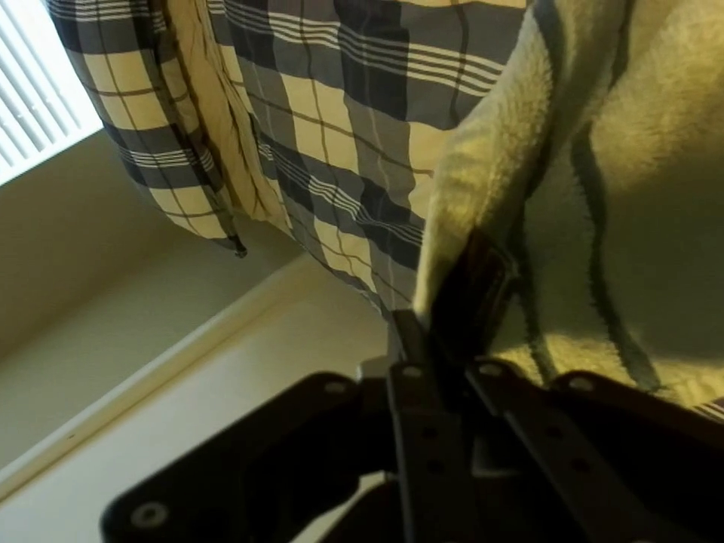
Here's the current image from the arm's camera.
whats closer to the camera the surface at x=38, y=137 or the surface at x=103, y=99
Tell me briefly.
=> Looks like the surface at x=103, y=99.
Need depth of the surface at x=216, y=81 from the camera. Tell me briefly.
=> 1093 millimeters.
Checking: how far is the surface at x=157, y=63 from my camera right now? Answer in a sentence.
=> The depth is 1019 millimeters.
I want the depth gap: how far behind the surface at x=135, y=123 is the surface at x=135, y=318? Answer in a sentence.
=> The surface at x=135, y=318 sits 554 millimeters further back.
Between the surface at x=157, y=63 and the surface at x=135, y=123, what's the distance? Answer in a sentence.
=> It's about 138 millimeters.
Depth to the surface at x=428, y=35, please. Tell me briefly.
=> Roughly 594 millimeters from the viewpoint.
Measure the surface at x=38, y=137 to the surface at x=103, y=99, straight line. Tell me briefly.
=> About 490 millimeters.
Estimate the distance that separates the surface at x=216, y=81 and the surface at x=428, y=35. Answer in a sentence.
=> They're about 631 millimeters apart.
